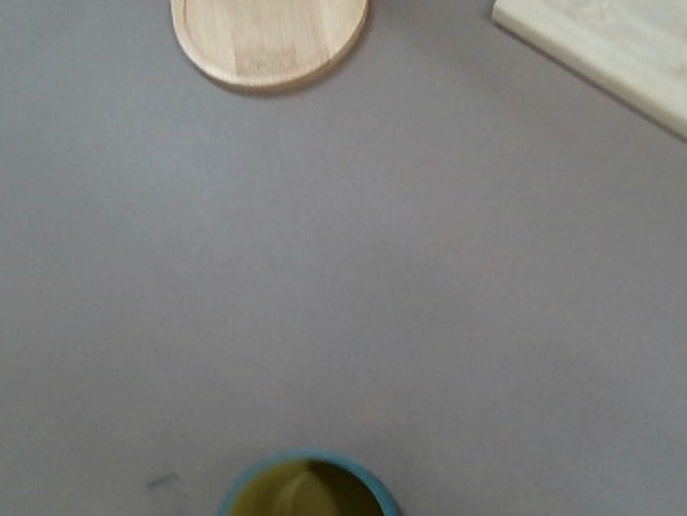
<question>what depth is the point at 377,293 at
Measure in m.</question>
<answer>0.442 m.</answer>
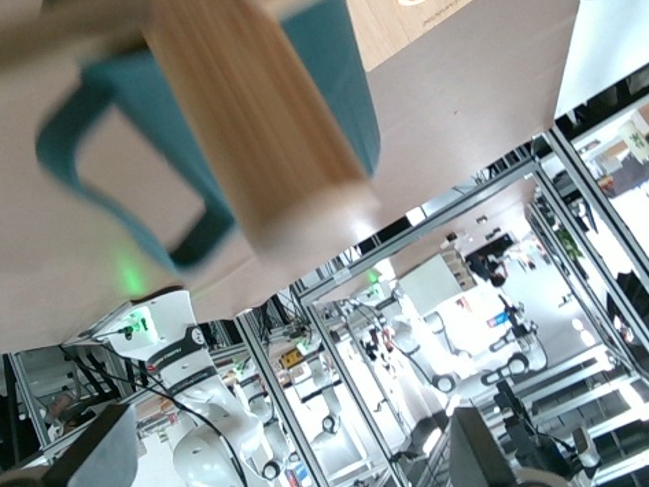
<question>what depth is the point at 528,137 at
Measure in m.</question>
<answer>1.589 m.</answer>
